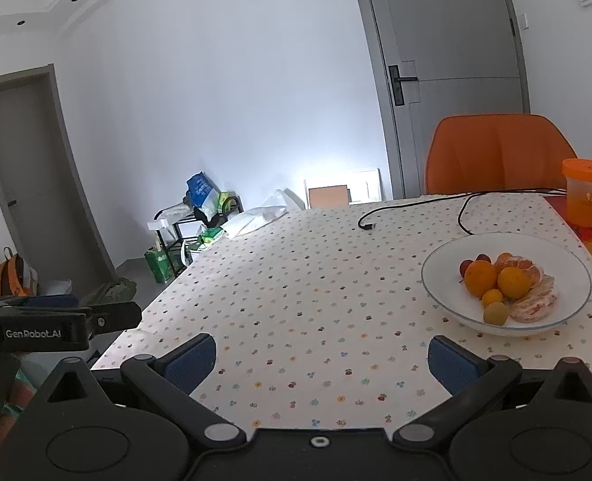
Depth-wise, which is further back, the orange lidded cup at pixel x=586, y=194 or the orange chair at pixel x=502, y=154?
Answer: The orange chair
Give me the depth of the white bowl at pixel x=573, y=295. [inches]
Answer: Around 10.2in
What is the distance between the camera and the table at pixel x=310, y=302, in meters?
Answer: Around 0.432m
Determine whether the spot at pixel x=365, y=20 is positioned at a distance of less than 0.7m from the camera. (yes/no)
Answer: No
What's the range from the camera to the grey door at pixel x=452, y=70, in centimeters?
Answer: Around 150.6cm
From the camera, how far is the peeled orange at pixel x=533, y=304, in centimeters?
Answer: Around 27.4cm
